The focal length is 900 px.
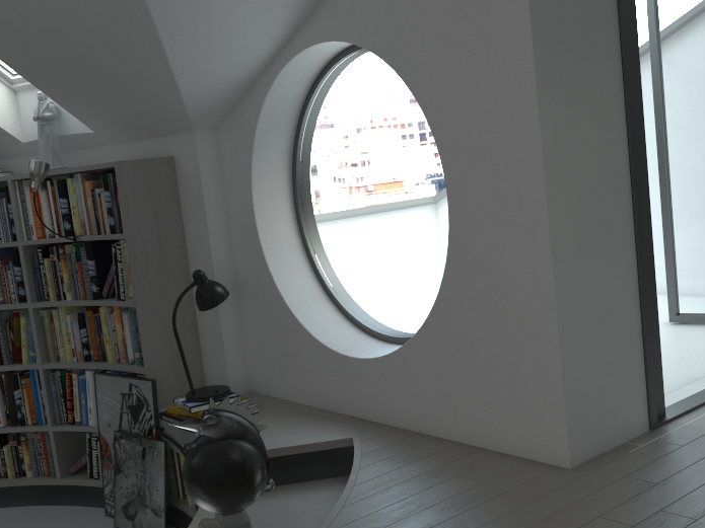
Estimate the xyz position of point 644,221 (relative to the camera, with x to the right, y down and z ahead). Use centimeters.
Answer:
(119, -17, 363)

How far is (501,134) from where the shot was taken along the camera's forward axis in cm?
332

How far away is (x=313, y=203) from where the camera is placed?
32397 mm

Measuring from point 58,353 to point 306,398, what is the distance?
1814mm

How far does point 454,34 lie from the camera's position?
11.3 ft

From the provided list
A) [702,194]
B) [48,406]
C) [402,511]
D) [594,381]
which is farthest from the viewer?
[702,194]

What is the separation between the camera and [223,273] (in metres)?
4.97

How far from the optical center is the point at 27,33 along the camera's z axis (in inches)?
170

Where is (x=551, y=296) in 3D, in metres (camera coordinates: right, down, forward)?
(0.73, 0.12, 3.26)

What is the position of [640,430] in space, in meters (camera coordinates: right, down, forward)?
(1.17, 0.68, 3.60)

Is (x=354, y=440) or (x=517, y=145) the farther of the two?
(x=354, y=440)

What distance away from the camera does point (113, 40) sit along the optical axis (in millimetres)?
4036

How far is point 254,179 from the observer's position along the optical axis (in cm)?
474

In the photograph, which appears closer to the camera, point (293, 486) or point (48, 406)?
point (293, 486)

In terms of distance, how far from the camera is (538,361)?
3361 millimetres

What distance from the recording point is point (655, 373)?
370cm

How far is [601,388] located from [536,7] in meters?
1.45

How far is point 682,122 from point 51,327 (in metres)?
23.3

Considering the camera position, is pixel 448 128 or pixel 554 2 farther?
pixel 448 128

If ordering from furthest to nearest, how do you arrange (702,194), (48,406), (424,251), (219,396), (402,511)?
(702,194), (424,251), (48,406), (219,396), (402,511)

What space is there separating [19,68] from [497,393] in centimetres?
305

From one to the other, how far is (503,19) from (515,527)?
1768 millimetres

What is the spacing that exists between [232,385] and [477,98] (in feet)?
7.79
